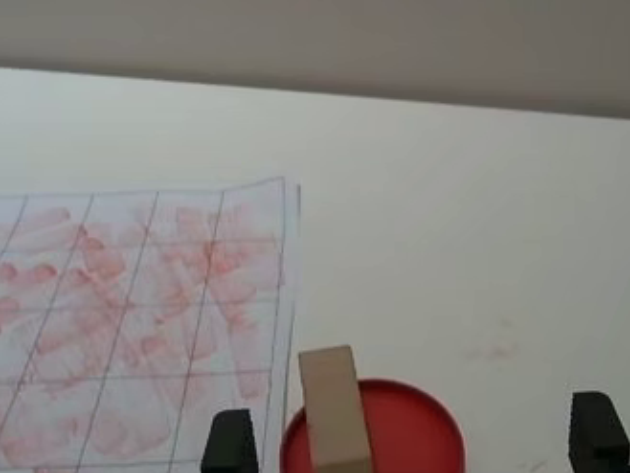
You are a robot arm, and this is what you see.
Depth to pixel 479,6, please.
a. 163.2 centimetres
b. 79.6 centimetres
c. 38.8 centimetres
c.
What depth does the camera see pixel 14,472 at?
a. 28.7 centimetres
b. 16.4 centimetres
a.
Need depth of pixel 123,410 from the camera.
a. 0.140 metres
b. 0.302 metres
b.
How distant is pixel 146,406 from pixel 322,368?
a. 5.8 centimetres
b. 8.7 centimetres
b.
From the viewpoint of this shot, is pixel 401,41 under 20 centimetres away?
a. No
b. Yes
a.
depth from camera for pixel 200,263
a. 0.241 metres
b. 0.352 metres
b.
